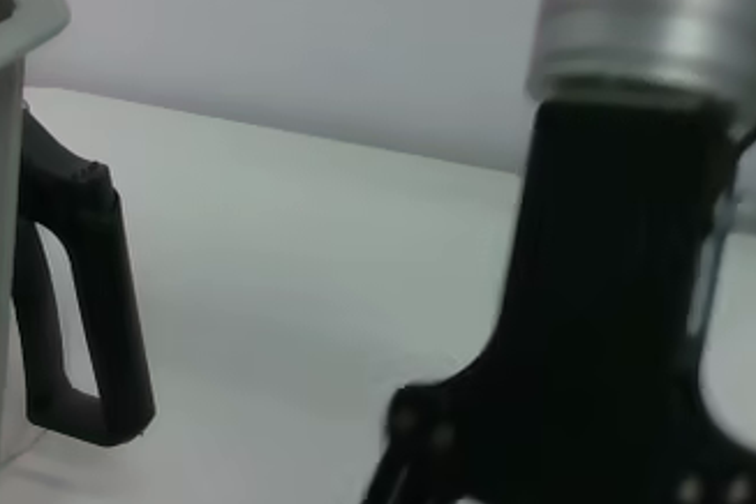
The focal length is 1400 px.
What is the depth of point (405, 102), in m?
0.834
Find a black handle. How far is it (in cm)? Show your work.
Position in the image: (68, 195)
Opposite edges: (57, 143), (96, 445)
Size in the image = √((96 - 57)² + (445 - 143)²) = 305 px
Physical size ≈ 9.8 cm
Depth = focal length × physical size / size in the image = 1400 × 9.8 / 305 = 45.0 cm
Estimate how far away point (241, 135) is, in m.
0.820
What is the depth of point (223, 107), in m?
0.856
